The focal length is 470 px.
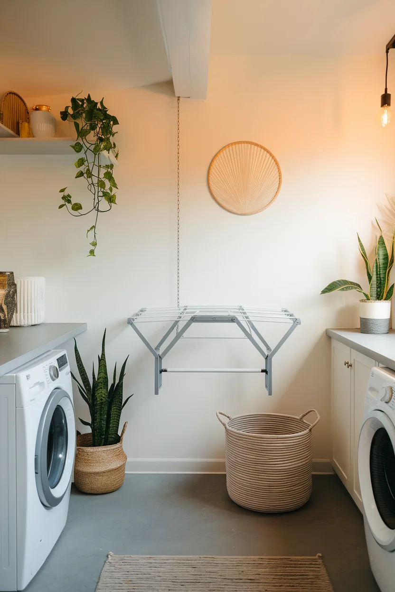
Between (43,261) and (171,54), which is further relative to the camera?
(43,261)

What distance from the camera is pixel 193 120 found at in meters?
2.70

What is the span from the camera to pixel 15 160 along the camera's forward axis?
2682 mm

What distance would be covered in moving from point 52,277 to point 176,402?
1.02 metres

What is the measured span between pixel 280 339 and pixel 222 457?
77 cm

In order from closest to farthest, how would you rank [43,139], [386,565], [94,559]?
1. [386,565]
2. [94,559]
3. [43,139]

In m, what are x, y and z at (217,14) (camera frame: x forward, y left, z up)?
(2.26, -0.10, 1.35)

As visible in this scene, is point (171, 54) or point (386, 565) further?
point (171, 54)

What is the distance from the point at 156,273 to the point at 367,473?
153cm

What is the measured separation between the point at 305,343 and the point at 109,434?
1.21 meters

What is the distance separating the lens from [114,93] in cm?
269

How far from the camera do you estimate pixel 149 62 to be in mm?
2420

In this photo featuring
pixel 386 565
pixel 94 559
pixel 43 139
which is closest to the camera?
pixel 386 565

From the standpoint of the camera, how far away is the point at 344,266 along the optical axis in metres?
2.71

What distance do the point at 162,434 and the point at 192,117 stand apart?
1838 millimetres

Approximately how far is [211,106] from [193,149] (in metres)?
0.26

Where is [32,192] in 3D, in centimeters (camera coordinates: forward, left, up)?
(270, 95, 59)

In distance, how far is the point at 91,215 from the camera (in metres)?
2.71

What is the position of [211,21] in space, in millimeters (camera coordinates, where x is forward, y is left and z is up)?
(2271, -68, 1326)

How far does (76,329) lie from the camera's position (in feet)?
8.16

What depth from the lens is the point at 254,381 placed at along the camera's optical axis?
274 cm

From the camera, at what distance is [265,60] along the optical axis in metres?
2.67

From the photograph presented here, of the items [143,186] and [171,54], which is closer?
[171,54]
